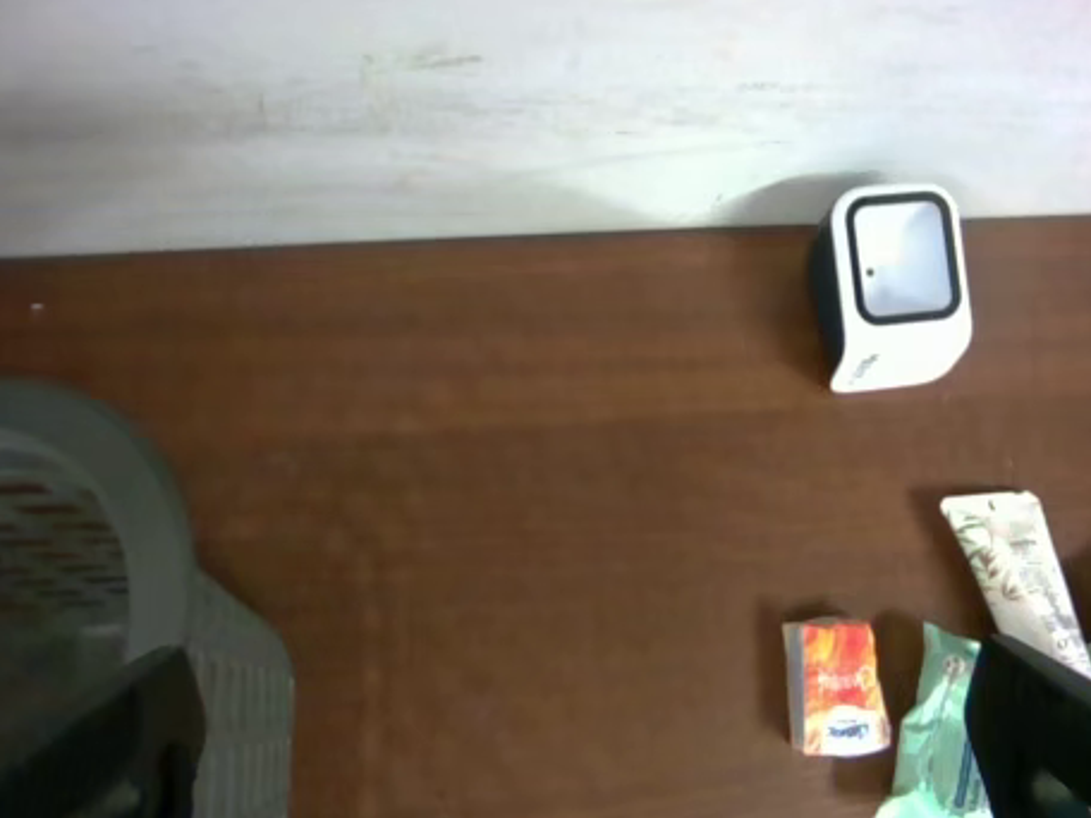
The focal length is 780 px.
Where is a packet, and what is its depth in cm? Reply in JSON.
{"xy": [840, 728], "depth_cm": 45.7}
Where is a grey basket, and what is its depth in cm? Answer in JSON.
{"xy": [10, 568], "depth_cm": 35.9}
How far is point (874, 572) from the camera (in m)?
0.518
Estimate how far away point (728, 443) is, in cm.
54.5
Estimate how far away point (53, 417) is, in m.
0.232
